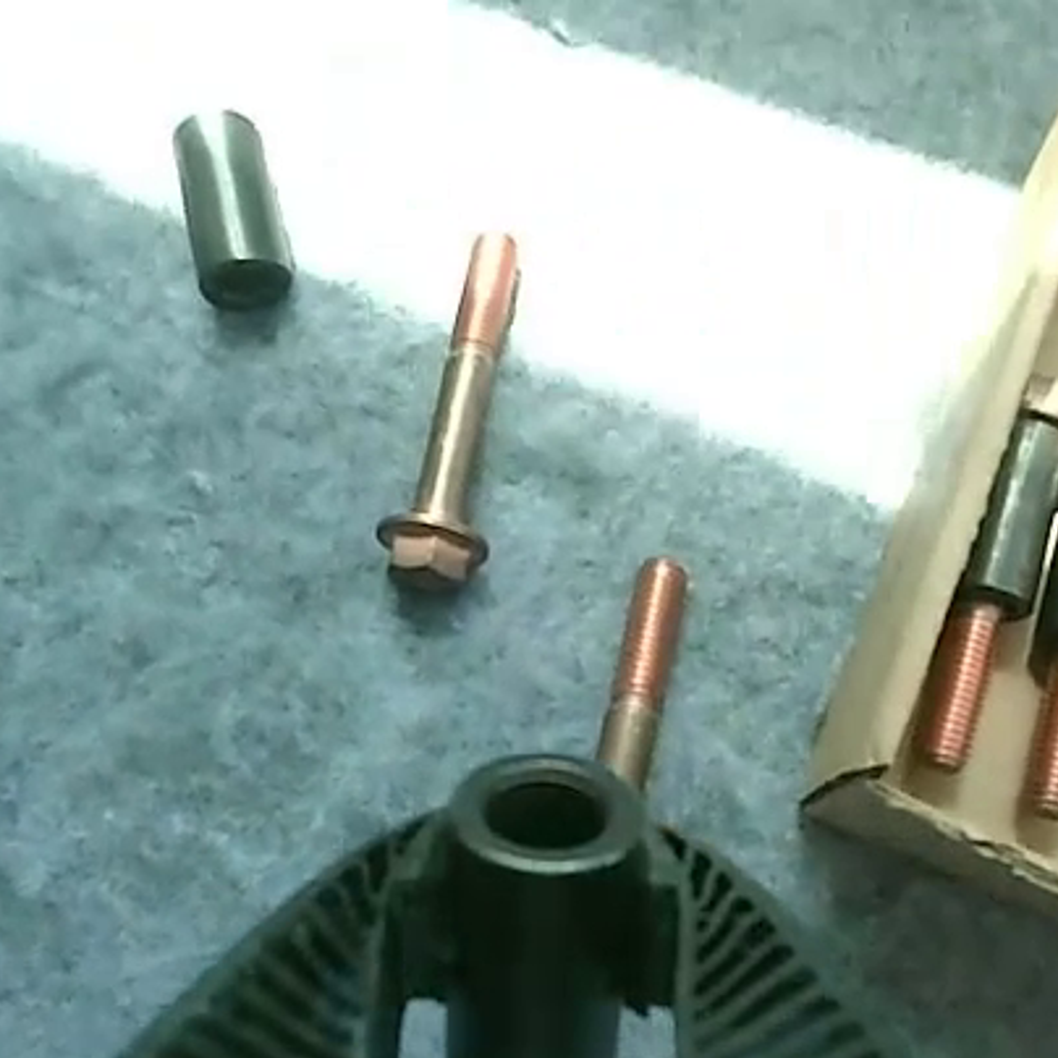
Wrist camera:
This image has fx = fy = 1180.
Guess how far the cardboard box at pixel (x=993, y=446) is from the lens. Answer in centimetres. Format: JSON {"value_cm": 18.0}
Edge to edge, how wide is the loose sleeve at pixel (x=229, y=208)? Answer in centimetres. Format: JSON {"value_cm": 1.7}
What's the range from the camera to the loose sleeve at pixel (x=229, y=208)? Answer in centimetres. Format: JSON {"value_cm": 22.4}
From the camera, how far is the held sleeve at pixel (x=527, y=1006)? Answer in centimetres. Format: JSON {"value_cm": 11.8}
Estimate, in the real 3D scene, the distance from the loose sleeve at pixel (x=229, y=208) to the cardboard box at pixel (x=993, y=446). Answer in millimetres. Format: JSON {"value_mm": 147}
